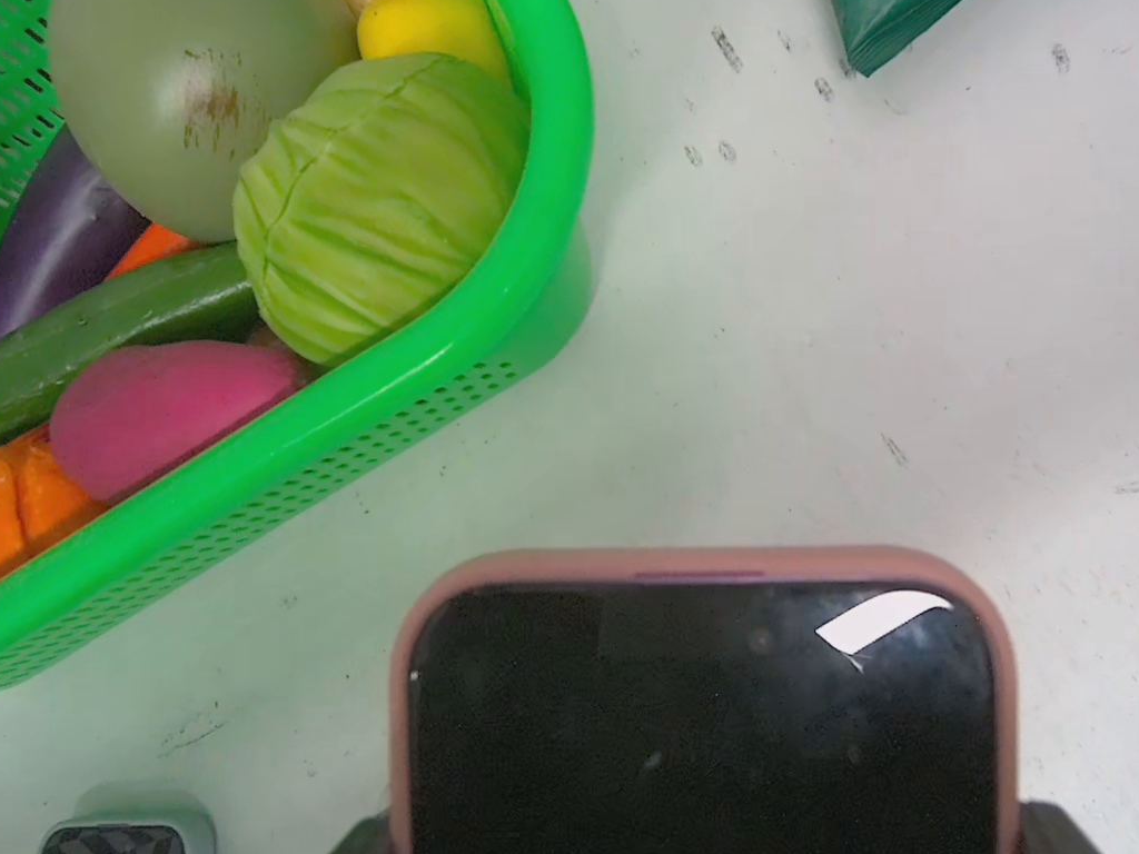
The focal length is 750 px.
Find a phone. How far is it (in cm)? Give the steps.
Position in the image: (705, 808)
Opposite edges: (392, 804), (1015, 799)
Apparent size = sqrt((1015 - 392)**2 + (804 - 799)**2) = 623 px
True size ~ 6.8 cm
Distance from the camera = focal length * true size / apparent size = 750 * 6.8 / 623 = 8.2 cm
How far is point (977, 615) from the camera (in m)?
0.081
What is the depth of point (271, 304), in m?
0.198
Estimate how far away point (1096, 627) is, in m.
0.208
